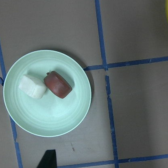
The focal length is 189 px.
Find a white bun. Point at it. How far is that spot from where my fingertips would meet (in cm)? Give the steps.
Where the fingertips would meet: pixel (112, 154), depth ≈ 16.0 cm
White bun: pixel (32, 86), depth ≈ 40.5 cm
Forward = object depth − fingertip depth = 40.5 − 16.0 = 24.5 cm
Right of the fingertips ≈ -15.4 cm
Down from the fingertips ≈ -5.9 cm
Distance = √(forward² + right² + down²) = √(24.5² + (-15.4)² + (-5.9)²) = 29.5 cm
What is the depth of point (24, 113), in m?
0.453
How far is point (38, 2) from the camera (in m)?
0.431
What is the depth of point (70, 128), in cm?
44.2
